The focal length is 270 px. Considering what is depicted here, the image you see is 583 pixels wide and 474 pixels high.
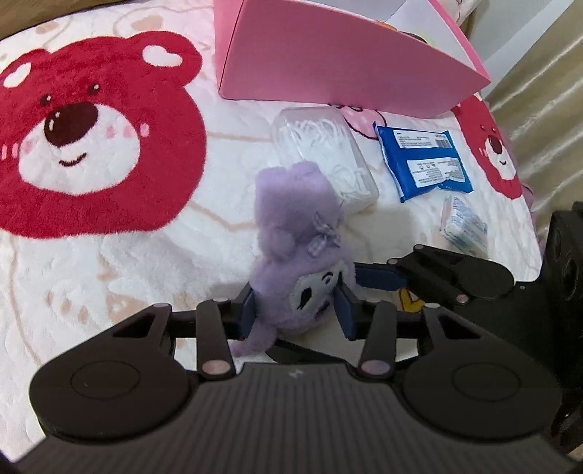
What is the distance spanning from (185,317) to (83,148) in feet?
0.52

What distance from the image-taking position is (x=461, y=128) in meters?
0.33

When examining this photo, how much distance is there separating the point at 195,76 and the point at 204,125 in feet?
0.18

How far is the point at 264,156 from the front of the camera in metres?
0.20

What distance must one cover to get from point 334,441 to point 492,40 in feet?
3.61

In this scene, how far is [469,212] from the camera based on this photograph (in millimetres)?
256

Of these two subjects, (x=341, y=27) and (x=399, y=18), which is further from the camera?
(x=399, y=18)

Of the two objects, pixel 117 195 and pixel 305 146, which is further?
pixel 305 146

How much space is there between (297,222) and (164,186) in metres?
0.10

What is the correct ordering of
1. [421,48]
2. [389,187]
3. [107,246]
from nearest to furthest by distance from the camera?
[107,246] < [421,48] < [389,187]

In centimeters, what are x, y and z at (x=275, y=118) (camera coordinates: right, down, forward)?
(-1.6, -8.7, 20.6)

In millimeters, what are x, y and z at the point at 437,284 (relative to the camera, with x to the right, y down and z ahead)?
(87, 36, 150)

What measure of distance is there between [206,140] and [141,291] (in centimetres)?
11.8

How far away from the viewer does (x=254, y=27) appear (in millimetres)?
136

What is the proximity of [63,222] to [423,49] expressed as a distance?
29.9cm

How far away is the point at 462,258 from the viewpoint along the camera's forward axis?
0.17 meters

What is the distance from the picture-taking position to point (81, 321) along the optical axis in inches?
4.73

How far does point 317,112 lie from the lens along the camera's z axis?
20.6 cm

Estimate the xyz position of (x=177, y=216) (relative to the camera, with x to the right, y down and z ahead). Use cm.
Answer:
(-7.8, -0.7, 16.8)

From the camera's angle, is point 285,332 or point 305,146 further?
point 305,146

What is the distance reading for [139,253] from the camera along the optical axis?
0.479 feet

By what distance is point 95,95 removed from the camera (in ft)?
0.52

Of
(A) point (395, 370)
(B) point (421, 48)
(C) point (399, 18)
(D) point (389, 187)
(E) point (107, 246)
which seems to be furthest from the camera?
(C) point (399, 18)
